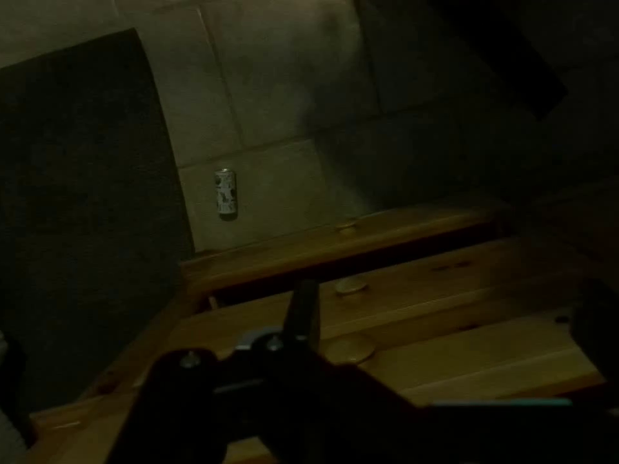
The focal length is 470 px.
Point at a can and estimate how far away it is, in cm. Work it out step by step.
Position in the image: (225, 193)
Edge pixels: (224, 168), (228, 219)
Apparent span = sqrt((228 - 224)^2 + (219 - 168)^2) = 51 px
Real span ≈ 11.4 cm
Depth = focal length * real span / apparent span = 470 * 11.4 / 51 = 105.1 cm
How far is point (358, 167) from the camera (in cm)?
103.8
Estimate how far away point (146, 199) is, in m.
1.025
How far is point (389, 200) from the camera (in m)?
1.053
